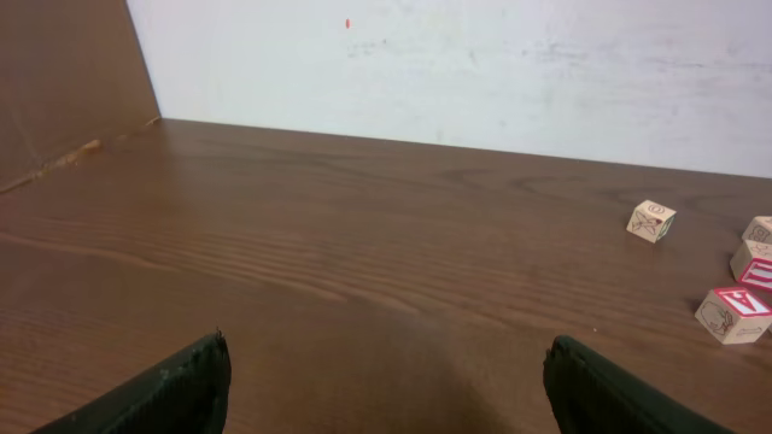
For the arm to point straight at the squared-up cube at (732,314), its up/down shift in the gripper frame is 11.6 centimeters down.
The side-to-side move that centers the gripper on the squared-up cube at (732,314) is 25.3 centimeters right.
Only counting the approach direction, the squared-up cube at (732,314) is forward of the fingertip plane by 15.4 centimeters.
